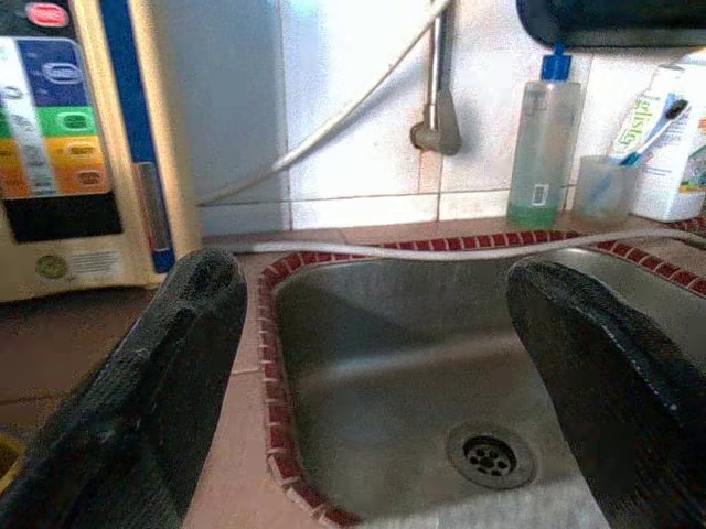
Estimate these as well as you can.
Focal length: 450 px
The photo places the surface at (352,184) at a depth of 21 inches.
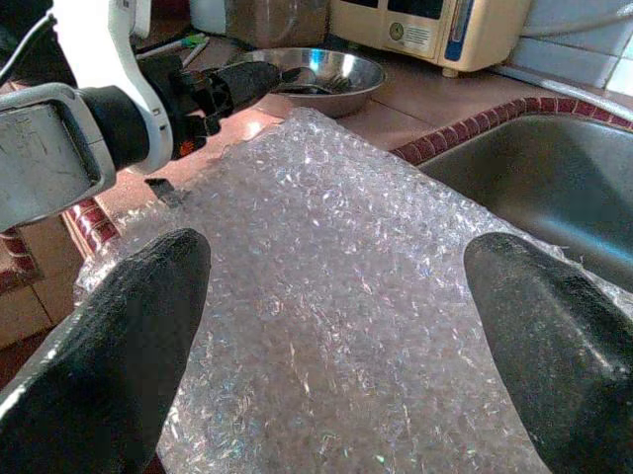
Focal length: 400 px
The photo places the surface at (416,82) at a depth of 18 inches.
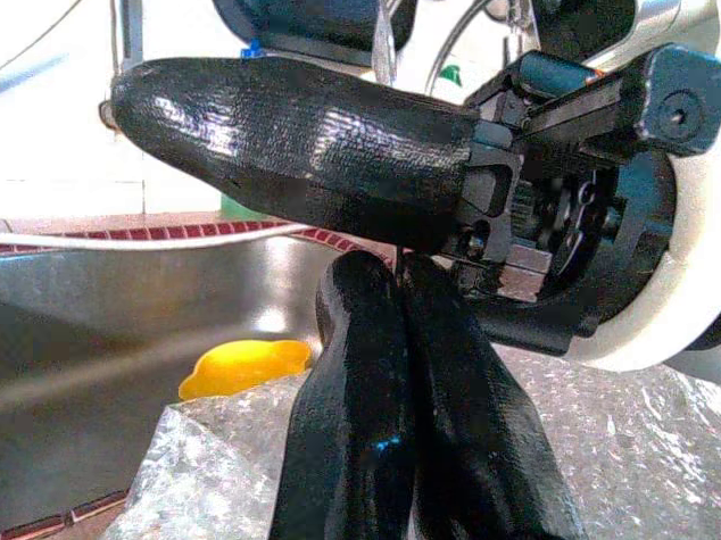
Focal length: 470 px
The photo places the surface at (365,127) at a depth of 3 inches.
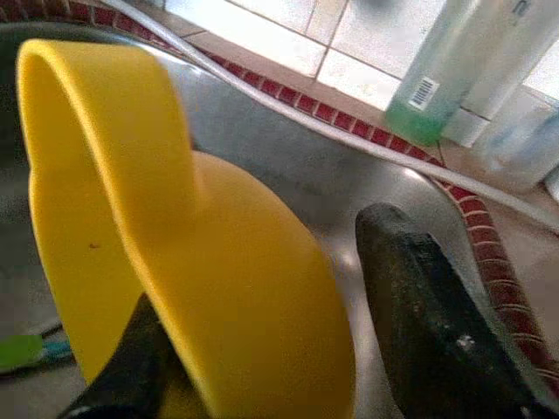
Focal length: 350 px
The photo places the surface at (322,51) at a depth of 14 inches.
